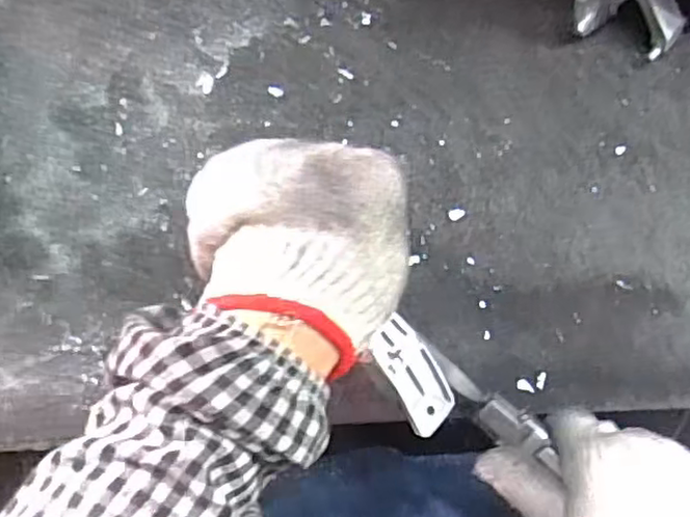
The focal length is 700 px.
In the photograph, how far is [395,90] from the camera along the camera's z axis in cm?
45.3

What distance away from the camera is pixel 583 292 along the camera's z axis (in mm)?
425

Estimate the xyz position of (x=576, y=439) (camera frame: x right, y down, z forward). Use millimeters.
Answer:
(124, 97, 353)

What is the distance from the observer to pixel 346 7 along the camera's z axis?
0.467m

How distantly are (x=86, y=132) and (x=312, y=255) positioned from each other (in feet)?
0.705

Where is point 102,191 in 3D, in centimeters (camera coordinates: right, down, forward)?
(-14.2, -3.5, 43.8)

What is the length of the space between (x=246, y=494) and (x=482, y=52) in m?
0.313

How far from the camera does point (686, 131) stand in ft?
1.448

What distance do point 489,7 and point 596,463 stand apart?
0.956 ft

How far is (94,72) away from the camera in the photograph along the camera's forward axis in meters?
0.455

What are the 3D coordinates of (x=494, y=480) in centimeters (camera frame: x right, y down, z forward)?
(8.4, 12.4, 36.7)

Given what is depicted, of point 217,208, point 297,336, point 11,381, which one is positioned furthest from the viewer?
point 11,381

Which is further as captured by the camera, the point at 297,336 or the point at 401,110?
the point at 401,110

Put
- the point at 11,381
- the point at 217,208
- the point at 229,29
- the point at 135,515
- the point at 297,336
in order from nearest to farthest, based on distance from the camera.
the point at 135,515 → the point at 297,336 → the point at 217,208 → the point at 11,381 → the point at 229,29

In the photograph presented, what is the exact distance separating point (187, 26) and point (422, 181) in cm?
17.0

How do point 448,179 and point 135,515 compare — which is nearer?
point 135,515

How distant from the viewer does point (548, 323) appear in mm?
421

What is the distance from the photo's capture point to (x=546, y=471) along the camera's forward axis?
0.362 metres

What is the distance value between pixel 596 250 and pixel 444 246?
0.096 m

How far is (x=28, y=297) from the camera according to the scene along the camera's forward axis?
426 mm

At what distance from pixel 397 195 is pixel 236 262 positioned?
82 millimetres

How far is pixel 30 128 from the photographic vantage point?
446mm
